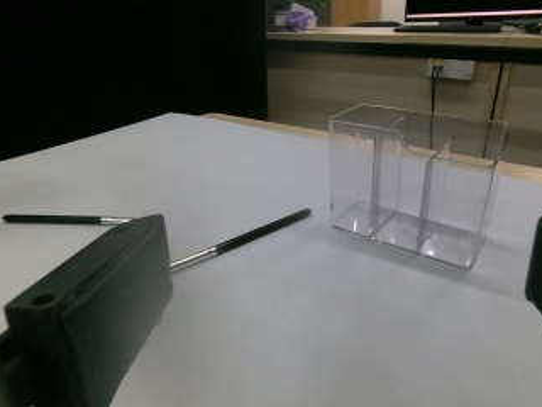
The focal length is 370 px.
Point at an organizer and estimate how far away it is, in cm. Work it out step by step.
Pixel: (417, 180)
Edges: (329, 160), (494, 198)
Apparent size = √((494 − 329)² + (198 − 160)²) = 169 px
Actual size ≈ 12.9 cm
Distance = focal length × actual size / apparent size = 370 × 12.9 / 169 = 28.2 cm
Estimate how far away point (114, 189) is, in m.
0.423
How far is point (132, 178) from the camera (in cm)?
44.7
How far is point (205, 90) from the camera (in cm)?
141.0
